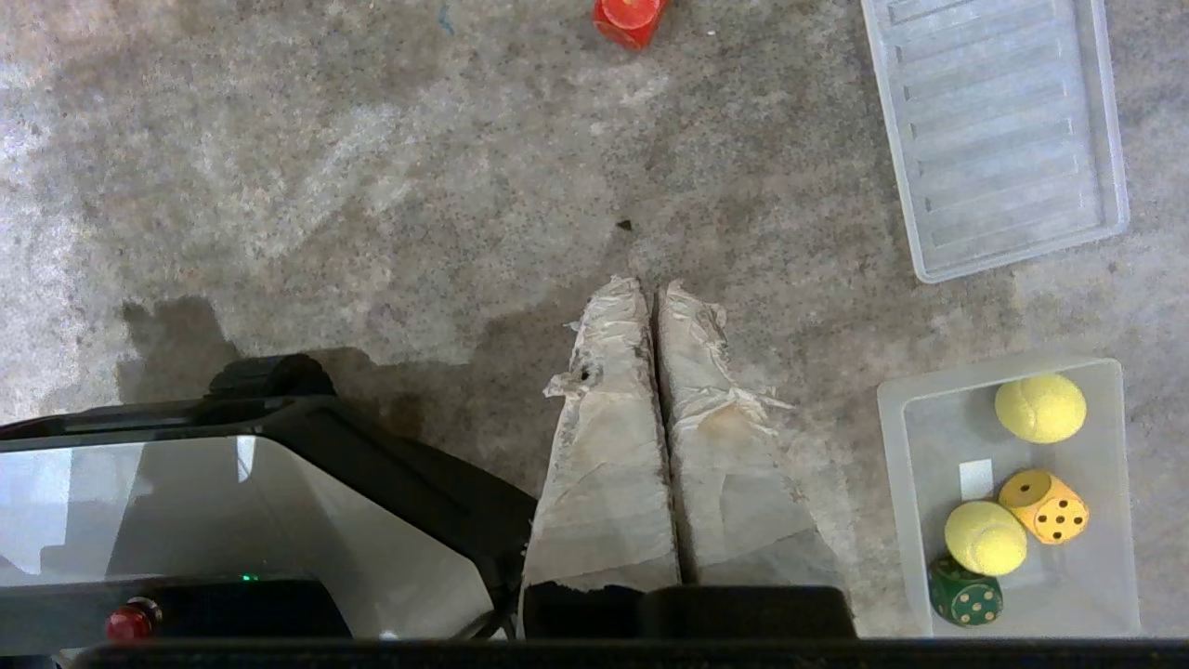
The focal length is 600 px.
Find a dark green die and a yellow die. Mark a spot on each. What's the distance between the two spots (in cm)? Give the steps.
Dark green die: pixel (963, 591), depth ≈ 55.0 cm
Yellow die: pixel (1038, 498), depth ≈ 53.2 cm
Offset across the image ≈ 10.7 cm
Depth offset = 55.0 − 53.2 = 1.8 cm
Distance = √(offset across the image² + depth offset²) = √(10.7² + 1.8²) = 10.9 cm
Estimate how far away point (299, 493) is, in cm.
35.7
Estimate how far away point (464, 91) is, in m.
0.537
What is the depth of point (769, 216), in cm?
54.0
